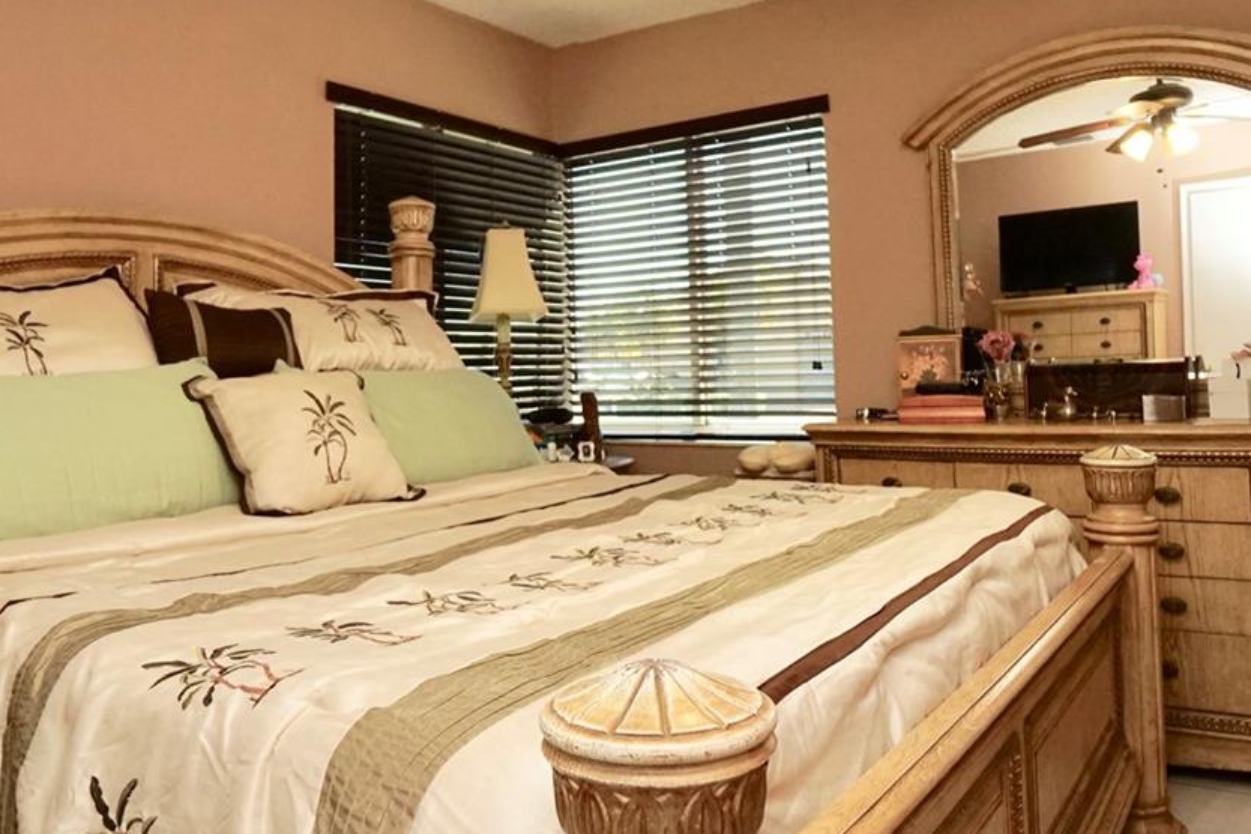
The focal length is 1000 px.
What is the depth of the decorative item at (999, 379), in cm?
312.8
